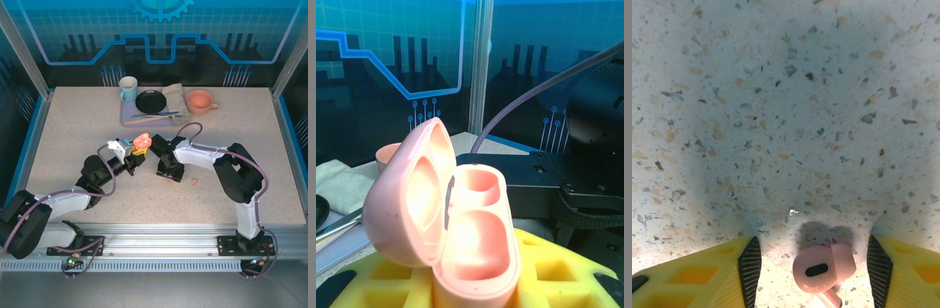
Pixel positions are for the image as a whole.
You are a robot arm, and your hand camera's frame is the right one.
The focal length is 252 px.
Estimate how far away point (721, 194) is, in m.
0.088
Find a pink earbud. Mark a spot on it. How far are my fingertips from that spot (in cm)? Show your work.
Where the fingertips would meet: pixel (813, 249), depth ≈ 9.3 cm
Pink earbud: pixel (824, 266), depth ≈ 8.7 cm
Forward = object depth − fingertip depth = 8.7 − 9.3 = -0.6 cm
Right of the fingertips ≈ 0.4 cm
Down from the fingertips ≈ 0.4 cm
Total distance = √(forward² + right² + down²) = √((-0.6)² + 0.4² + 0.4²) = 0.8 cm
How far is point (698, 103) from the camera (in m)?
0.077
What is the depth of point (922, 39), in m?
0.066
